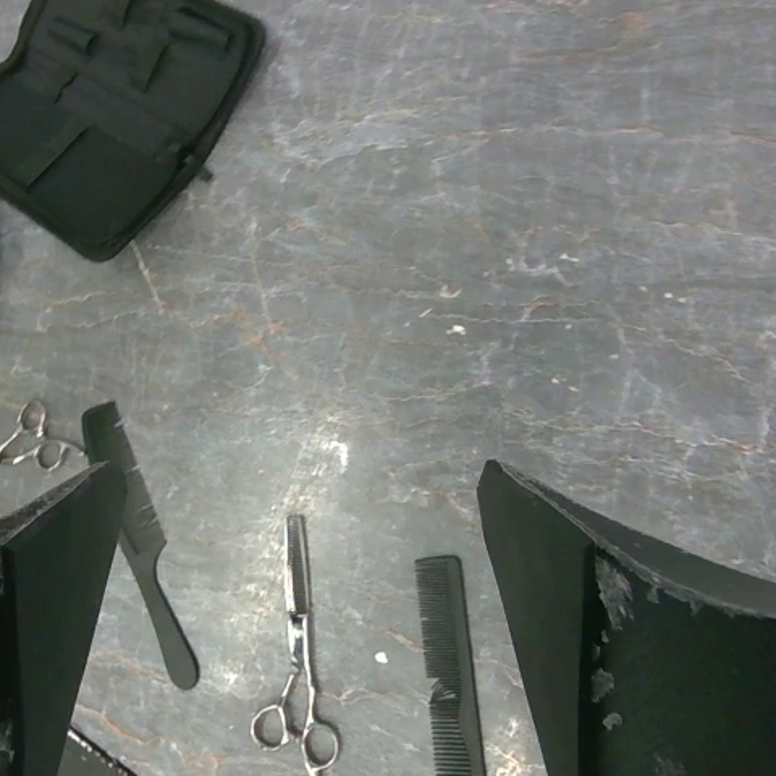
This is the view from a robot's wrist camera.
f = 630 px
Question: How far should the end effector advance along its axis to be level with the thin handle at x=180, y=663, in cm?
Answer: 5.2 cm

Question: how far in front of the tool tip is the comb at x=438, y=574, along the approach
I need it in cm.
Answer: 7.7 cm

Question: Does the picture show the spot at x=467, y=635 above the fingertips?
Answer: nope

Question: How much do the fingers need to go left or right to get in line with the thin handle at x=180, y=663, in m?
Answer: left: 0.083 m

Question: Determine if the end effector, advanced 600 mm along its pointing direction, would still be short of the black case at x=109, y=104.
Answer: nope

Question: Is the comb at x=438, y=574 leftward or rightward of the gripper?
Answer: right

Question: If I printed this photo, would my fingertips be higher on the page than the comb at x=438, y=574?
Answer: yep

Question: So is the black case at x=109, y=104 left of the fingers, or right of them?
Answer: left

